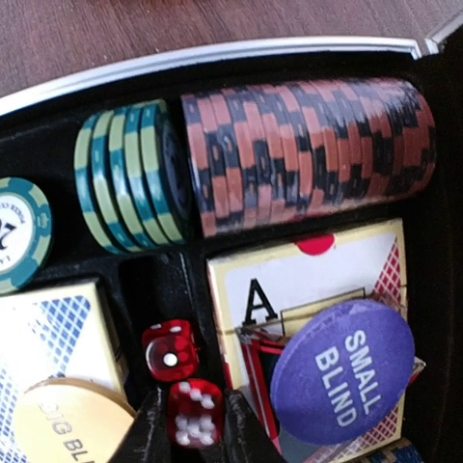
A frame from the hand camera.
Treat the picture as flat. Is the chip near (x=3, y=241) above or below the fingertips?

The chip near (x=3, y=241) appears above the fingertips in the picture.

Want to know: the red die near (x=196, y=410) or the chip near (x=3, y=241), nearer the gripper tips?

The red die is the closer one.

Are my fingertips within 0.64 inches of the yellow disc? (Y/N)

N

